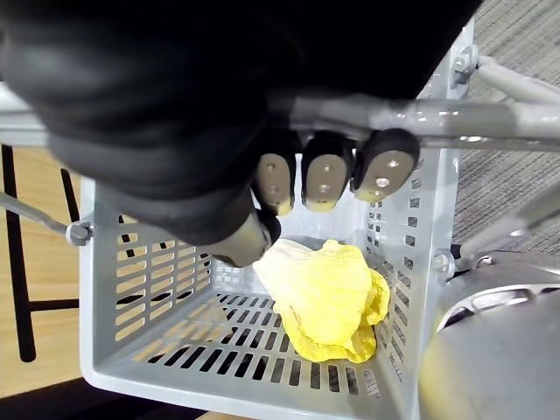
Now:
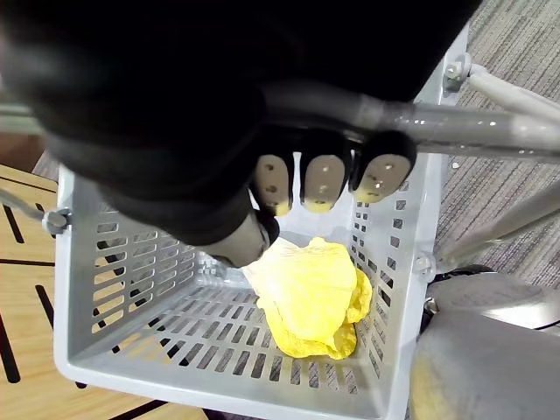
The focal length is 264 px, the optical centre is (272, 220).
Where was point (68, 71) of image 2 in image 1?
on the gripper
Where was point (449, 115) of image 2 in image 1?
moved
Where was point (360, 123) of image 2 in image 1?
on the gripper
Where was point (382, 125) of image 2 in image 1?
on the gripper
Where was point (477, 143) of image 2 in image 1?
on the gripper
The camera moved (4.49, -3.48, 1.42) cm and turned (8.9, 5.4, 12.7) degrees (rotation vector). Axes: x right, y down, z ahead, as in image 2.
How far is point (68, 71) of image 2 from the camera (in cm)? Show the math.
Same point in image 1: it moves with the camera, so can't triangulate
Depth by eye ≈ 4.0 cm
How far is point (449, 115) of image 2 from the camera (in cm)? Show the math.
Same point in image 1: it moved, so can't triangulate
Depth by eye ≈ 6.9 cm
